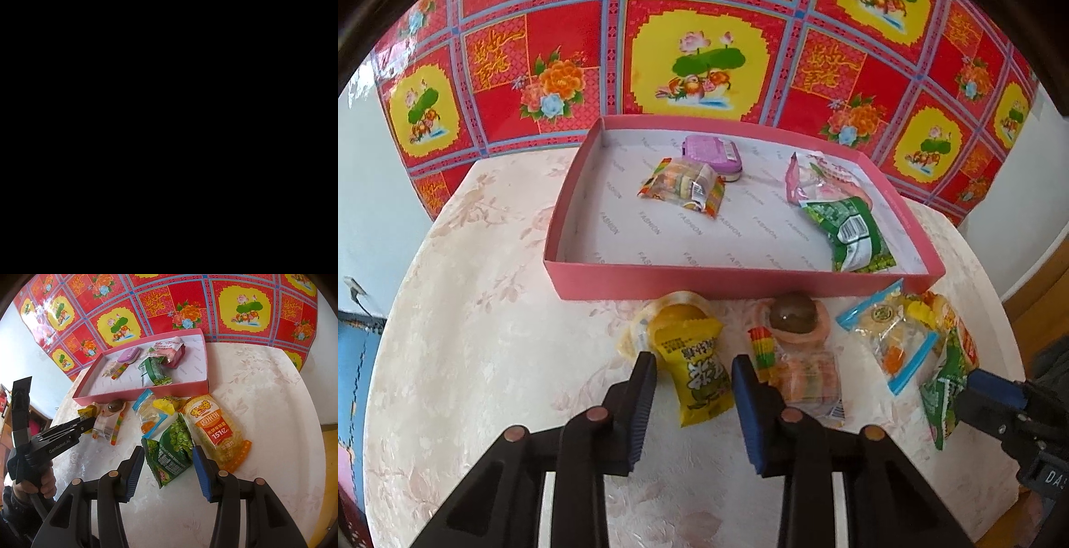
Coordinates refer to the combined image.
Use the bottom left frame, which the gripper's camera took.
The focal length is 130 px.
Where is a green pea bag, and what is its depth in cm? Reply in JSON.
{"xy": [173, 453], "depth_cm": 12.0}
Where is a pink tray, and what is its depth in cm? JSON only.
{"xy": [135, 395], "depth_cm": 19.3}
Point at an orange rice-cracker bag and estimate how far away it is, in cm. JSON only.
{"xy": [213, 428], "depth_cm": 13.0}
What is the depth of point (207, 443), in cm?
12.9
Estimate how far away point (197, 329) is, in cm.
23.4
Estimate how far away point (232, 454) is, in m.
0.118
